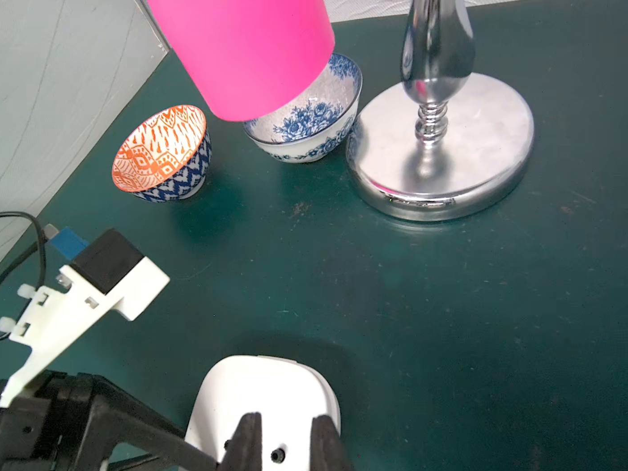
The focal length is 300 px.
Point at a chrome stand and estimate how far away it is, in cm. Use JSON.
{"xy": [438, 153], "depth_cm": 25.1}
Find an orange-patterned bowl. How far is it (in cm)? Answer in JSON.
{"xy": [161, 163], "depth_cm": 38.8}
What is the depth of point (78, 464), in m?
0.12
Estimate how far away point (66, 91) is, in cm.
47.4
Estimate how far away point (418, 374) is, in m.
0.20
